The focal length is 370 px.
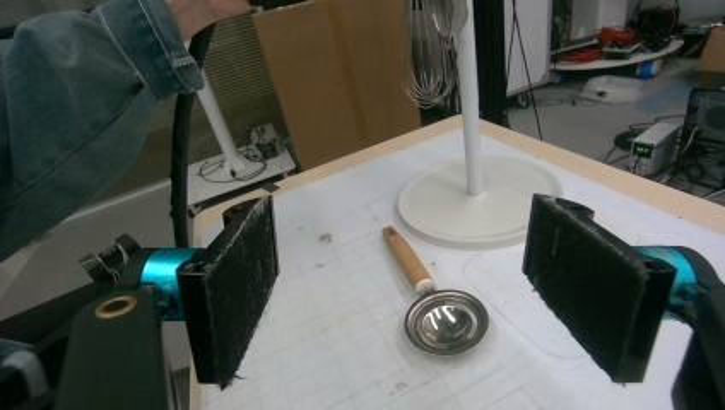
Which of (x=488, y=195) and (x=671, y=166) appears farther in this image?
(x=671, y=166)

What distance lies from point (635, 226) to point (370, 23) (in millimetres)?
1763

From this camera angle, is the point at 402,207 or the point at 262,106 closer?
the point at 402,207

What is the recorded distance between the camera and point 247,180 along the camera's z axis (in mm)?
2211

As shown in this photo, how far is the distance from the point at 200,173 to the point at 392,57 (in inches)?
56.88

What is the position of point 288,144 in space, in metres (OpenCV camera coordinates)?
(-0.506, -0.407, 2.525)

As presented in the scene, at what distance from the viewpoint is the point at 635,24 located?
2.586 m

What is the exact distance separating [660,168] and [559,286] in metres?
1.827

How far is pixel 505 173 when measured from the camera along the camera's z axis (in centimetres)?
51.3

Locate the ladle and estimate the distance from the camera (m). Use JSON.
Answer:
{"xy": [445, 322], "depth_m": 0.329}

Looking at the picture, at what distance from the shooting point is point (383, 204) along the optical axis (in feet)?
1.775

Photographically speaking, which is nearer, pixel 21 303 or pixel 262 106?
pixel 21 303

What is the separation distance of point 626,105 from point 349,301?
2.433 metres

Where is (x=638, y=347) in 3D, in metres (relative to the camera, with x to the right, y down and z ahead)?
(0.050, 0.026, 0.067)

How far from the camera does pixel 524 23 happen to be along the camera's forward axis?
7.300 ft

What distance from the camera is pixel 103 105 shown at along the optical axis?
303 millimetres

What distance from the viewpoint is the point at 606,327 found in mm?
73

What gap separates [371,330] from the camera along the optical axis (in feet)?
1.155
